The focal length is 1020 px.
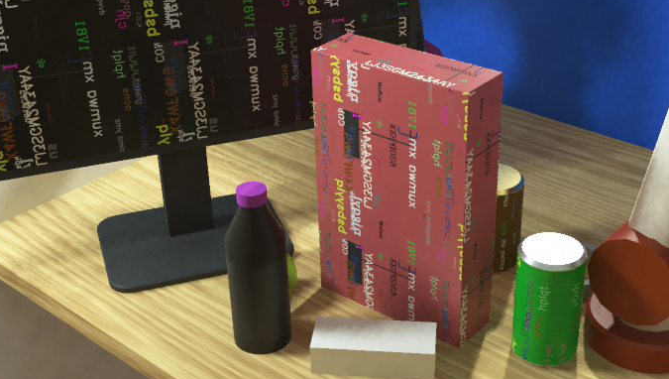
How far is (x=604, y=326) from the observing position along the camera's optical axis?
101.8cm

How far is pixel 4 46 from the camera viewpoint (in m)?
1.061

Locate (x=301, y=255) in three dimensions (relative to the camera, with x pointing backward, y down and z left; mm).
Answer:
(-1214, 79, 39)

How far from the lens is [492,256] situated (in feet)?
3.435

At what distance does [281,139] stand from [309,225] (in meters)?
0.250

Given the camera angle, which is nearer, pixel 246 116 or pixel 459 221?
pixel 459 221

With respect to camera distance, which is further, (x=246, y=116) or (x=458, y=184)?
(x=246, y=116)

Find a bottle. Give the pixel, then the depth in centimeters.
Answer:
(258, 274), 100.3 centimeters

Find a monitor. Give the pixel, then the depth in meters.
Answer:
(133,70), 1.118 meters

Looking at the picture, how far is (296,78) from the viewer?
1.184 metres

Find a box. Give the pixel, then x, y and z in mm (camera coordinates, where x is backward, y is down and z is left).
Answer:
(407,182), at (-1002, -7, -72)

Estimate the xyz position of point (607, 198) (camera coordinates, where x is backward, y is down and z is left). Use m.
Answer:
(-1.309, 0.012, -0.350)

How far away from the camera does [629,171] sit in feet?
4.501

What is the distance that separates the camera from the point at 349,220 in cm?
108.0

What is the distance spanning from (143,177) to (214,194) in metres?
0.118

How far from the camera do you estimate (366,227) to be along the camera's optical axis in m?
1.067

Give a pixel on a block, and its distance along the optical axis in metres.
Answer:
(374,347), 1.004 metres

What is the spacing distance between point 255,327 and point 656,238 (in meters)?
0.402

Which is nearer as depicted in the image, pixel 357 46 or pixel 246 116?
pixel 357 46

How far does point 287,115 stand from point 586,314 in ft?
1.347

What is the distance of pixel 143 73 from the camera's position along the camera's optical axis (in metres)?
1.123
